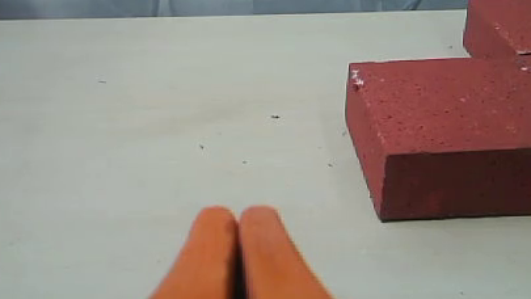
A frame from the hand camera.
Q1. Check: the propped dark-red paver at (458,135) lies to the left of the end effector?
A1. No

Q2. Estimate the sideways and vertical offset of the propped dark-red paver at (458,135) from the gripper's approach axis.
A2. Right: 13.6 cm, down: 9.4 cm

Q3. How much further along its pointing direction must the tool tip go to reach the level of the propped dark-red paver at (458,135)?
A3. 25.6 cm

